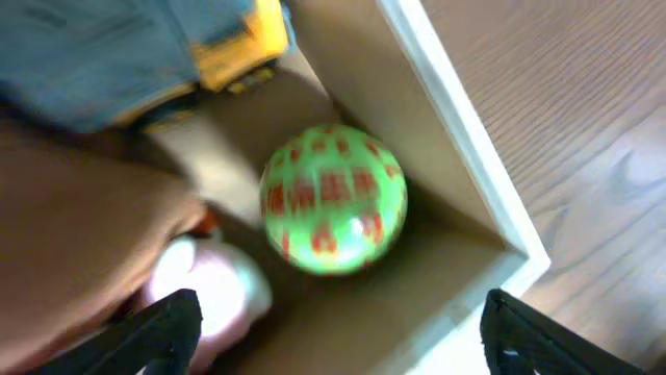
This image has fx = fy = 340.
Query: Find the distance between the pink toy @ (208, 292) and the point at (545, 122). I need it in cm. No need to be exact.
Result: Somewhere around 24 cm.
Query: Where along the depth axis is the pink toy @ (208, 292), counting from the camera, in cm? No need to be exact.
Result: About 13 cm from the camera.
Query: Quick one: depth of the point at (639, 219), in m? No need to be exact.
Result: It's roughly 0.27 m from the lens.
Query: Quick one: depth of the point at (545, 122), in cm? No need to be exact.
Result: About 23 cm from the camera.
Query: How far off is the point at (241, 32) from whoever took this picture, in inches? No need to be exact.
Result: I'd say 5 in.
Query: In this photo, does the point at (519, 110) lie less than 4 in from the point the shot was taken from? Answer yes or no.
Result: no
